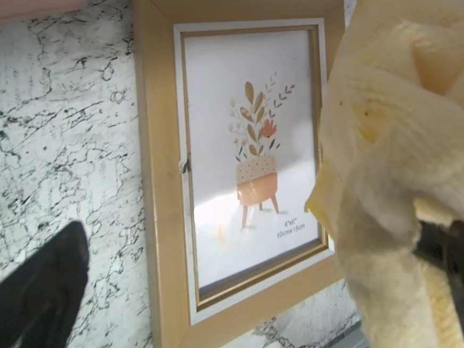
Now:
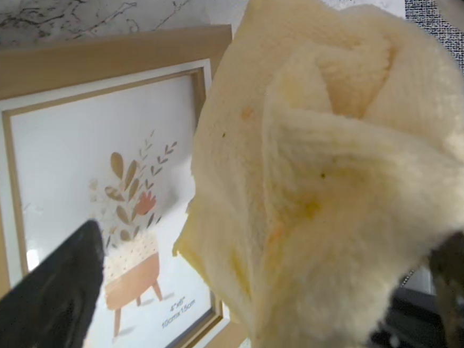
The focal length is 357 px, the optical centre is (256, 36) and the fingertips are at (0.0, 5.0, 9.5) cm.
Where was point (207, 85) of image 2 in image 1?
[322, 45]
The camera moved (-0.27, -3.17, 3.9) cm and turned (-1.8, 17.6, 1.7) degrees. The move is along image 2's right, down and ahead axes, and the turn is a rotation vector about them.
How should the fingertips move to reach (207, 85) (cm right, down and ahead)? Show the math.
Same point in image 1: (322, 45)
Lens distortion: small
With the camera's turn undone = (322, 45) rotated by (1.8, -17.6, -1.7) degrees = (211, 33)
Shift in y = 33 - 85 = -52 px
Pixels from centre = 33 - 36 = -3 px
Depth = (focal length × move down - pixels from centre × move ahead) / shift = (357 × (-3.17) - (-3) × 3.9) / (-52) = (-1131.69 - (-11.7)) / (-52) = -1119.99 / (-52) = 21.5 cm
Right of the camera ≈ -2.9 cm
Down from the camera ≈ 2.8 cm
From the fingertips = (right, down, depth) - fingertips = (-2.9, 2.8, 21.5) - (0.0, 5.0, 9.5) = (-2.9, -2.2, 12.0) cm
If I closed now, would that point be between the fingertips? no
